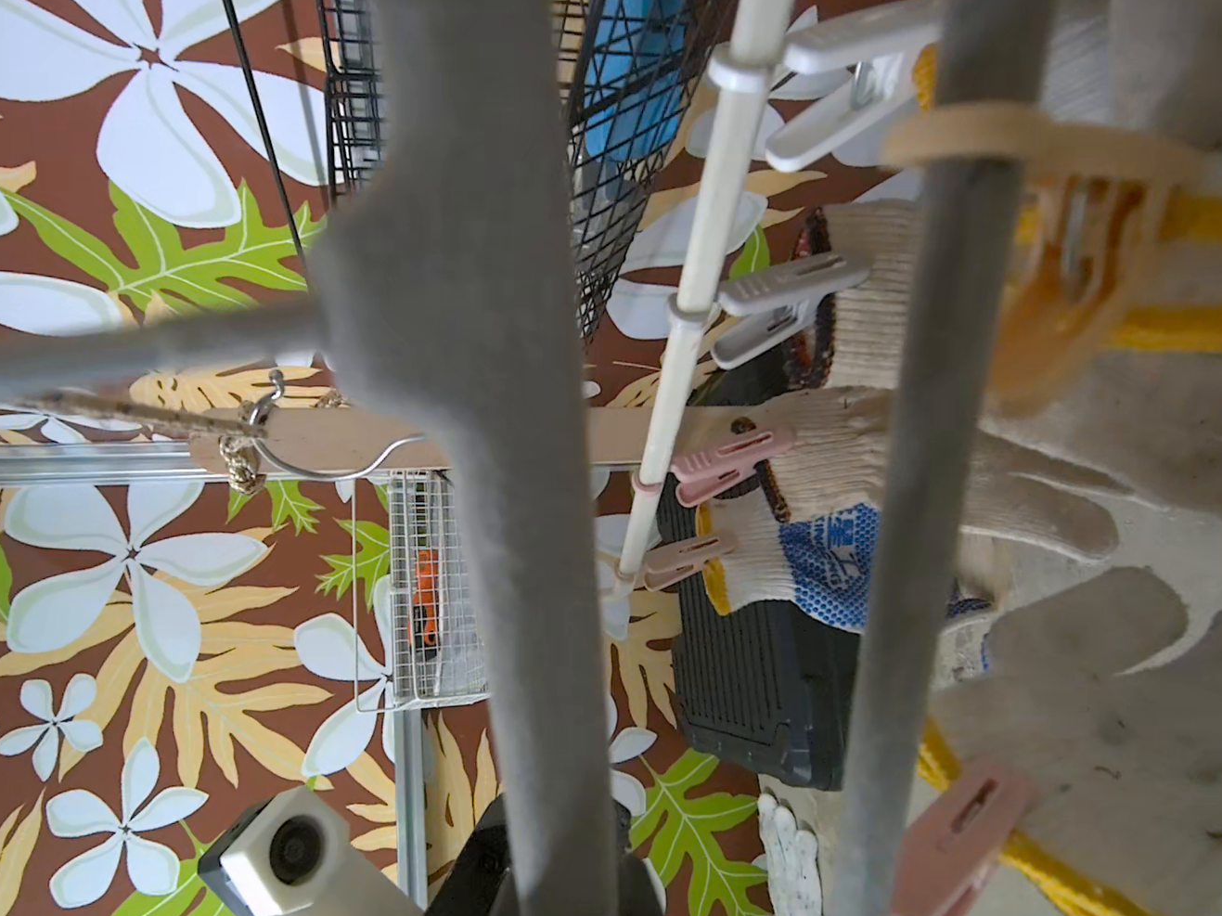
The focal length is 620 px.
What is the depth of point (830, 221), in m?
0.228
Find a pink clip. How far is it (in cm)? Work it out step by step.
Position in the image: (713, 468)
Edges: (679, 485), (784, 427)
Apparent size = √((784 − 679)² + (485 − 427)²) = 120 px
Physical size ≈ 5.5 cm
Distance = focal length × physical size ÷ apparent size = 620 × 5.5 ÷ 120 = 28.4 cm
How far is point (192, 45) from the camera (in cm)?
31.2
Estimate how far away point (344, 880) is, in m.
0.243
